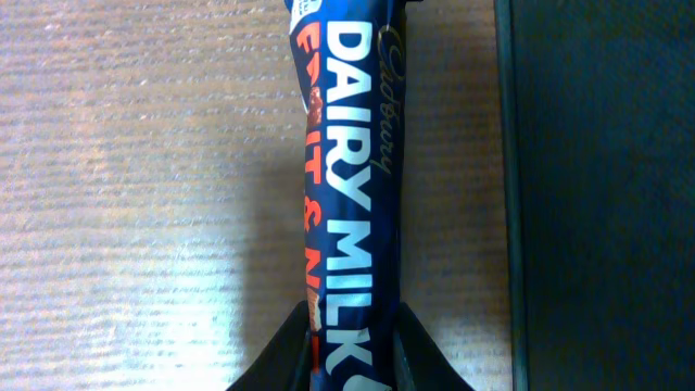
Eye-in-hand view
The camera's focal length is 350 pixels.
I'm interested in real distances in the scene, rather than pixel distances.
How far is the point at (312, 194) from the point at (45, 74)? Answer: 3.5 inches
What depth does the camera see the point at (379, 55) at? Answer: 2.8 inches
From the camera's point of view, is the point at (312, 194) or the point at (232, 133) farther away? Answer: The point at (232, 133)
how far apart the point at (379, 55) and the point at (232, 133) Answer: 1.9 inches
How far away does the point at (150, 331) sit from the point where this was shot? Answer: 4.0 inches
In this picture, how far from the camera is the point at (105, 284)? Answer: 4.0 inches
